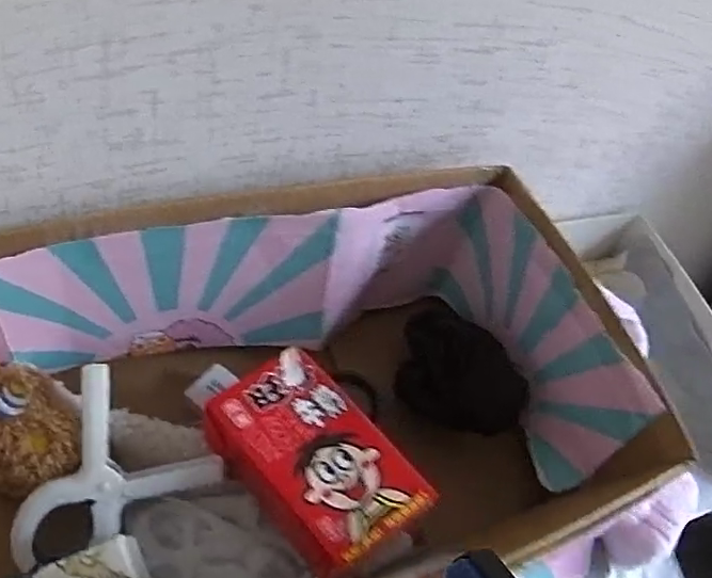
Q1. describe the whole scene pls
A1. A cardboard box lined with pink and teal striped material sits near a pale textured wall. Inside are a red carton with a cartoon face, a dark bunched-up item, a white plastic piece, a fuzzy brown thing and some grey fabric-like material. Another pale container and something pink and soft are partly visible on the right.

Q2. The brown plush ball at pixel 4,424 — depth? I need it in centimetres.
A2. About 25.0 cm.

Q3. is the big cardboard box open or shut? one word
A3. Open

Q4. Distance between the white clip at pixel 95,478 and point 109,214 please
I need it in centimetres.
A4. About 11.4 cm.

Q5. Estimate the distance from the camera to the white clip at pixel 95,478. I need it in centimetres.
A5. About 25.5 cm.

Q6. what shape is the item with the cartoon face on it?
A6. It's a rectangular box shape.

